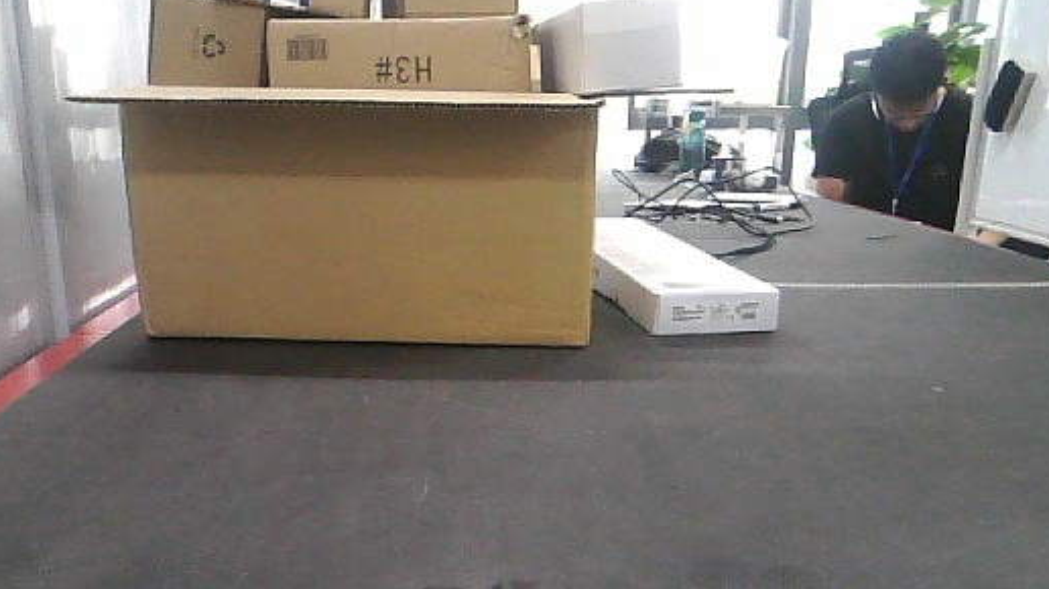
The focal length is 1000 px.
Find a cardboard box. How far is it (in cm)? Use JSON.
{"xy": [297, 212], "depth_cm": 95.3}
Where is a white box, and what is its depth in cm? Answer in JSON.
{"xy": [604, 47], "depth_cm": 84.7}
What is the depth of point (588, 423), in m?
0.782
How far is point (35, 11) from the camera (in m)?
1.023
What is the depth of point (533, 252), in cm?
96.6
